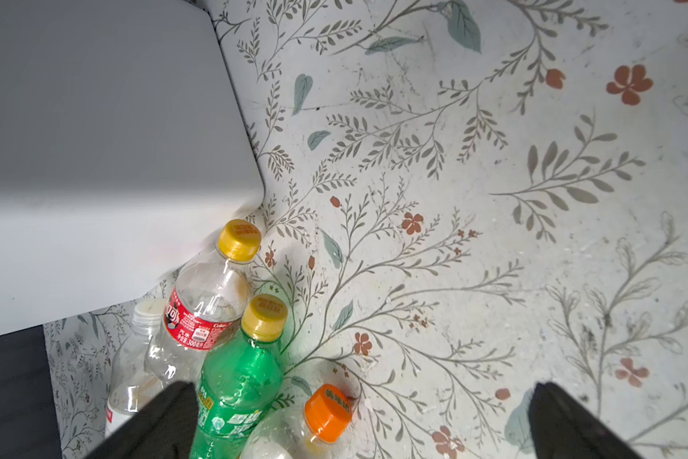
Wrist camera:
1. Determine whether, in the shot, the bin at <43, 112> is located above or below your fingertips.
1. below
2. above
2
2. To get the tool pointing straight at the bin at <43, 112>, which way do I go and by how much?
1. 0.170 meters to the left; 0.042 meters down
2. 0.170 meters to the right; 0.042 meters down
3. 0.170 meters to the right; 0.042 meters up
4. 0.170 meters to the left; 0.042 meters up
4
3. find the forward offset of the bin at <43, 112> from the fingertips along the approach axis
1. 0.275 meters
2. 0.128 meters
2
